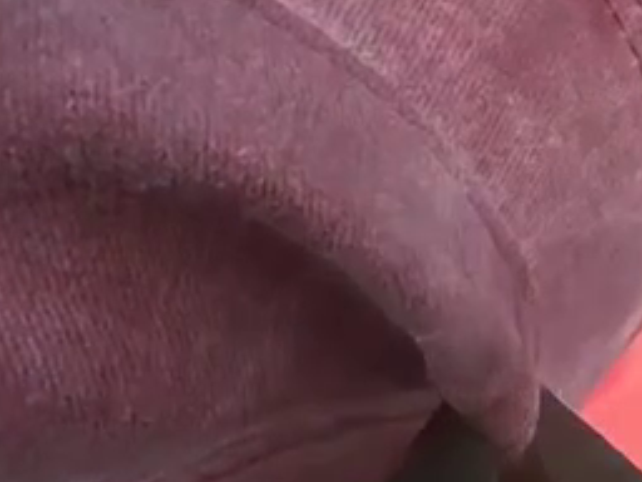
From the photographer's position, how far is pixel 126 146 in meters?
0.10

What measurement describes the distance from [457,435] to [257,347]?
2.8 centimetres

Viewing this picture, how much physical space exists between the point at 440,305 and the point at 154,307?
0.04 meters

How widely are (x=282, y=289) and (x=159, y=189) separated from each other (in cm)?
1.8

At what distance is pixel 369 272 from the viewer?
9.1cm

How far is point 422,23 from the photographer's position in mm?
106

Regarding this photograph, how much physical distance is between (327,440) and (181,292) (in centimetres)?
2.6

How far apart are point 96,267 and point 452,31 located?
5.4cm

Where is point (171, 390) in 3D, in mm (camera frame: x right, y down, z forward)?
(-18, 19, 103)

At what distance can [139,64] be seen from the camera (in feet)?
0.32

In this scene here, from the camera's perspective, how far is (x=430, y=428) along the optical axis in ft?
0.29

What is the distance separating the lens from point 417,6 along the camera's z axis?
0.11 meters

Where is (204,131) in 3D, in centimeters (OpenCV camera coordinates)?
(-1.3, -1.2, 9.4)

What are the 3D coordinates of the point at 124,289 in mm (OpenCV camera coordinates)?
(-23, 6, 102)

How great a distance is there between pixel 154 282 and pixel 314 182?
0.079 ft

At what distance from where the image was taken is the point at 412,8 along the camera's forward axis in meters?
0.11

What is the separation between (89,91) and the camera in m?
0.10

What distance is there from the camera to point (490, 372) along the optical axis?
0.292 feet
